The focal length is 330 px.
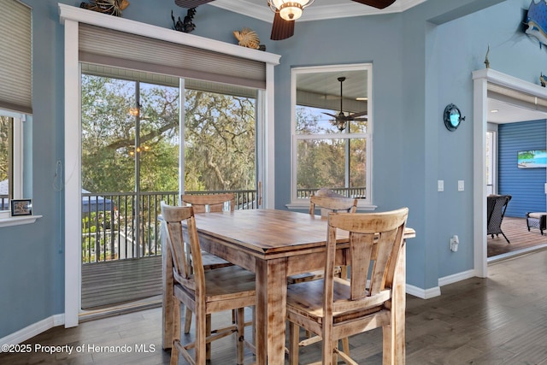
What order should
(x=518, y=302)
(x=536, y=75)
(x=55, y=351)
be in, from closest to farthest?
(x=55, y=351) < (x=518, y=302) < (x=536, y=75)

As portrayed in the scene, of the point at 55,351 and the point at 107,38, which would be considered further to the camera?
the point at 107,38

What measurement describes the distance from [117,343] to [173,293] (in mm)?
850

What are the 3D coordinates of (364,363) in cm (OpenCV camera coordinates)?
(58, 116, 212)

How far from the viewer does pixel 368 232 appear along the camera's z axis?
4.59 feet

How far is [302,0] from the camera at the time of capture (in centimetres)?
200

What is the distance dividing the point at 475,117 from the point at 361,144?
1.49m

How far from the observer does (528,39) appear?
4859 mm

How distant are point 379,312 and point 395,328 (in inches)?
6.4

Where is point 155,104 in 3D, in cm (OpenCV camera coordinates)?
(-169, -111, 476)

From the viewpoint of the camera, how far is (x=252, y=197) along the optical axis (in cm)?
413

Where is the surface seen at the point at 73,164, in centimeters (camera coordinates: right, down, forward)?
(-165, -15, 274)

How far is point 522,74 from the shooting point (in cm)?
478

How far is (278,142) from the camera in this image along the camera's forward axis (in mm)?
3961

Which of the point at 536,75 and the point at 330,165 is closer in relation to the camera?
the point at 330,165

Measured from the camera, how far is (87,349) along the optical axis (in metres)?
2.33

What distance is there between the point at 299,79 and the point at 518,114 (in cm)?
730

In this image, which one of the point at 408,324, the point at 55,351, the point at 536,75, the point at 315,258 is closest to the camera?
the point at 315,258

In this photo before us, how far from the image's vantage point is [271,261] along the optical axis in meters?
1.41

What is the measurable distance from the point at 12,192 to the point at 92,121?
2.02 meters

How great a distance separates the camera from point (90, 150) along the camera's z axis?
14.3 ft

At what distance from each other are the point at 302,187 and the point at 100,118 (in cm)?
282

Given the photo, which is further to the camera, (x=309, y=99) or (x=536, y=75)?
(x=536, y=75)
